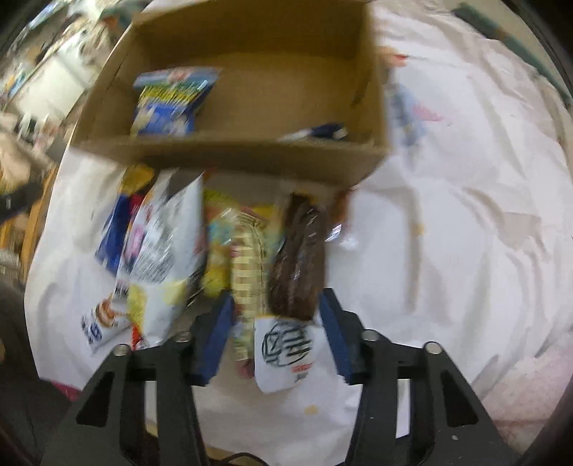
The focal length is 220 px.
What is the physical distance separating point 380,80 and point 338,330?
6.02 inches

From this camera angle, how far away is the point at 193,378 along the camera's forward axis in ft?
0.20

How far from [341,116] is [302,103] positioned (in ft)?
0.15

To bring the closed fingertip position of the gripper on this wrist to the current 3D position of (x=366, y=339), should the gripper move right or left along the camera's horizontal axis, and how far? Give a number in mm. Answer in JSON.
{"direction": "right", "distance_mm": 33}

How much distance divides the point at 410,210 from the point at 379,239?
1.72 inches

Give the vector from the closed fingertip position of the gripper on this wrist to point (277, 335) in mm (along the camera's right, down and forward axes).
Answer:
(-1, 18, -13)

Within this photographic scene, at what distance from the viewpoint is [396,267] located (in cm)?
16.4

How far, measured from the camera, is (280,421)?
136mm

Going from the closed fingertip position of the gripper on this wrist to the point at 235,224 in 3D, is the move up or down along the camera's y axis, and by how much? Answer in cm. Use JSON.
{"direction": "up", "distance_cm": 4.5}

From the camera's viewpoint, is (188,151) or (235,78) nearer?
(188,151)

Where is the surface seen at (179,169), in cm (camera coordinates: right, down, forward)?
(-10.1, -7.2, 20.5)

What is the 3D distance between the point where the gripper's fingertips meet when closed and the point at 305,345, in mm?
34

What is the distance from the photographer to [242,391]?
0.483 ft

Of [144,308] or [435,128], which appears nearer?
[144,308]

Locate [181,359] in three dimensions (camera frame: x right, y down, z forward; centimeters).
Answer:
(-3.4, 4.3, 6.4)

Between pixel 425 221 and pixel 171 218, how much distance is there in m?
0.20

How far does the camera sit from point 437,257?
15.8 cm

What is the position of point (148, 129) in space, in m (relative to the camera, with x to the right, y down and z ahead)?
(-0.129, -0.109, 0.173)

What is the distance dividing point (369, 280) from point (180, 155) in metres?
0.18

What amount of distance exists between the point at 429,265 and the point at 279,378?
15.1cm

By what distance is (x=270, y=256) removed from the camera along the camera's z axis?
0.441 ft

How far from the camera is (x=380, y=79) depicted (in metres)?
0.11

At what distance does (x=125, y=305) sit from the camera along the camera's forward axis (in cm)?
15.6

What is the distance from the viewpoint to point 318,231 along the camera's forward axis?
0.464 feet

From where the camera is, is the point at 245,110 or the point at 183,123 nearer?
the point at 183,123

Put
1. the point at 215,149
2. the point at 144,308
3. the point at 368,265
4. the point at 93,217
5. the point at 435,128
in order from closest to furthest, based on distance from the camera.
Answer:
1. the point at 144,308
2. the point at 215,149
3. the point at 368,265
4. the point at 435,128
5. the point at 93,217

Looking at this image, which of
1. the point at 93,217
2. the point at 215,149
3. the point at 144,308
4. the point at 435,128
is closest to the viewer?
the point at 144,308
